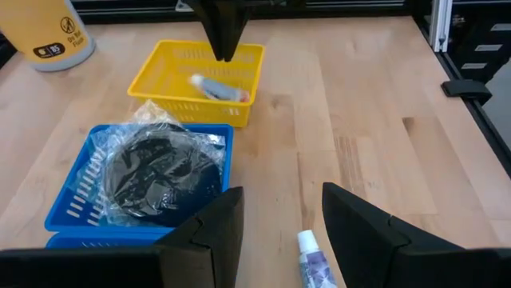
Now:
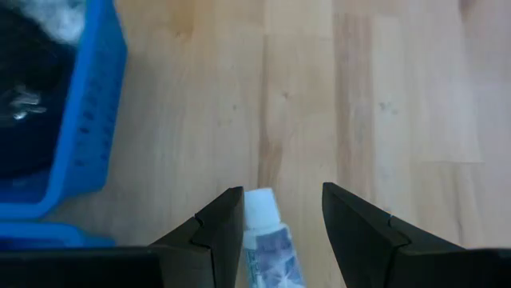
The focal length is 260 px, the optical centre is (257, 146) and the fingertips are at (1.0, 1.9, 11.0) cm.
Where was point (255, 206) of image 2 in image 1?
[304, 239]
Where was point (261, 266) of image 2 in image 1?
[311, 271]
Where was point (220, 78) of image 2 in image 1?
[275, 176]
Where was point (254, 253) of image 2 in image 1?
[306, 264]
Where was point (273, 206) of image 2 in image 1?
[313, 239]
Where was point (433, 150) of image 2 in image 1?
[406, 207]
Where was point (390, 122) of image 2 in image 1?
[376, 194]
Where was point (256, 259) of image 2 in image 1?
[308, 268]
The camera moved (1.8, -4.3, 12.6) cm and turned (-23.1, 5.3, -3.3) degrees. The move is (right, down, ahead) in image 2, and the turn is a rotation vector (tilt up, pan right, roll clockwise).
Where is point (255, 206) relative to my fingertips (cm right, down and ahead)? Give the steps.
Same point in image 1: (304, 239)
Lens distortion: small
Corrected for the turn = (304, 239) rotated by (23.1, -5.3, 3.3) degrees = (275, 132)
Disparity in y = 132 - 206 = -74 px
Pixels from centre = 132 - 146 = -14 px
Depth = (focal length × move down - pixels from centre × move ahead) / disparity = (260 × (-4.3) - (-14) × 12.6) / (-74) = (-1118 - (-176.4)) / (-74) = -941.6 / (-74) = 12.7 cm
Right of the camera = (x - centre x) × depth / focal length = (255 - 257) × 12.7 / 260 = -0.1 cm
Down from the camera = (y - centre y) × depth / focal length = (206 - 146) × 12.7 / 260 = 2.9 cm
From the fingertips = (right, down, depth) - fingertips = (-0.1, 2.9, 12.7) - (1.0, 1.9, 11.0) = (-1.1, 1.0, 1.7) cm
Between the fingers? maybe
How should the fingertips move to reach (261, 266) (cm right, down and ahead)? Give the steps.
Same point in image 1: (311, 271)
Lens distortion: small
Corrected for the turn = (311, 271) rotated by (23.1, -5.3, 3.3) degrees = (278, 159)
Disparity in y = 159 - 266 = -107 px
Pixels from centre = 159 - 146 = 13 px
Depth = (focal length × move down - pixels from centre × move ahead) / disparity = (260 × (-4.3) - 13 × 12.6) / (-107) = (-1118 - 163.8) / (-107) = -1281.8 / (-107) = 12.0 cm
Right of the camera = (x - centre x) × depth / focal length = (261 - 257) × 12.0 / 260 = 0.2 cm
Down from the camera = (y - centre y) × depth / focal length = (266 - 146) × 12.0 / 260 = 5.5 cm
From the fingertips = (right, down, depth) - fingertips = (0.2, 5.5, 12.0) - (1.0, 1.9, 11.0) = (-0.8, 3.6, 1.0) cm
Between the fingers? no
